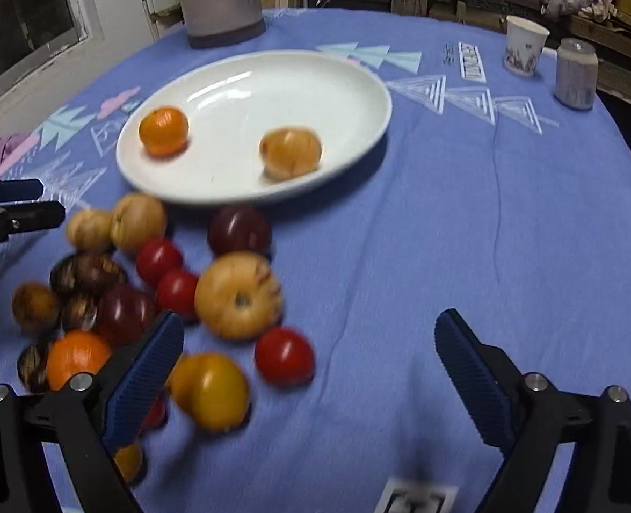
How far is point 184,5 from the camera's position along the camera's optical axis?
0.438 m

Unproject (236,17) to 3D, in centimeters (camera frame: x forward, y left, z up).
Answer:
(45.7, 13.9, 41.5)

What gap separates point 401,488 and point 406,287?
115 mm

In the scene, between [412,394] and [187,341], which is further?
[187,341]

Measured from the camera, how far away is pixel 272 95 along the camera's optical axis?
33.1cm

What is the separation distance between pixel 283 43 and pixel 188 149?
31.4cm

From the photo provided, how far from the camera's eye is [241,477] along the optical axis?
13.1 centimetres

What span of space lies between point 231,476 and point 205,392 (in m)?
0.048

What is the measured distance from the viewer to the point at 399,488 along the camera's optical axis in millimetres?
125

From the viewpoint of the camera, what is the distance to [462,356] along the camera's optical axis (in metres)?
0.092

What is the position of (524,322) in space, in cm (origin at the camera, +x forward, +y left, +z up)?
(16.9, -12.7, -4.3)

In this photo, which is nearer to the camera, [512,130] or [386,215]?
[386,215]

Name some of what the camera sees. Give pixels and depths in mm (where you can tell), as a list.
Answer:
- small can [577, 73]
- white plate [292, 86]: 334 mm
- pale yellow fruit [290, 151]: 213 mm
- paper cup [524, 45]: 336 mm

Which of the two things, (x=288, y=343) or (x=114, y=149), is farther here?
(x=114, y=149)

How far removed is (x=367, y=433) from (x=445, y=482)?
49 mm

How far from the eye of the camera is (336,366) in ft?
0.550

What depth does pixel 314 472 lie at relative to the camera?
13.3 centimetres

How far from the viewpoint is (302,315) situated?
187 millimetres
